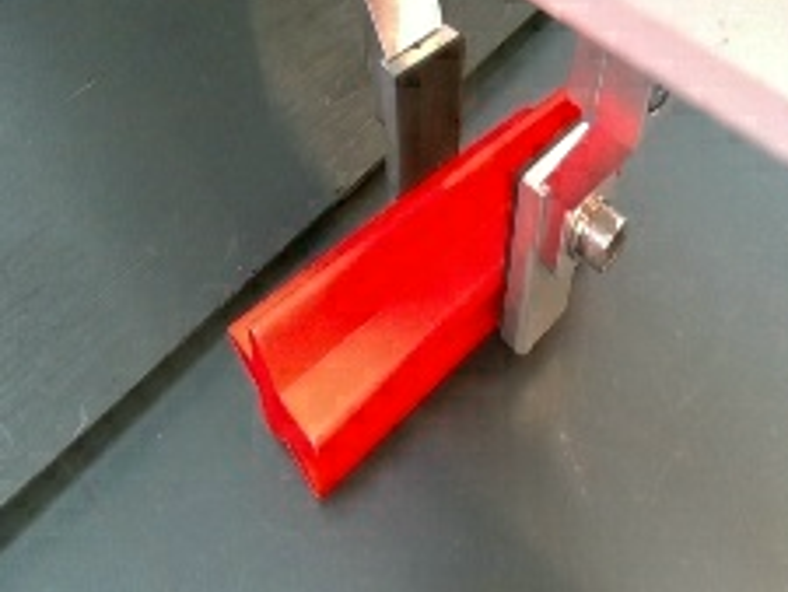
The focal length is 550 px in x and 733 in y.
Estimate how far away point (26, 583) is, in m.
0.118
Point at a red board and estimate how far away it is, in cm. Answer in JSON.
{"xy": [348, 348], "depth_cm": 12.3}
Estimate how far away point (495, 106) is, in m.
0.210
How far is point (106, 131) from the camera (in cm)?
13.4
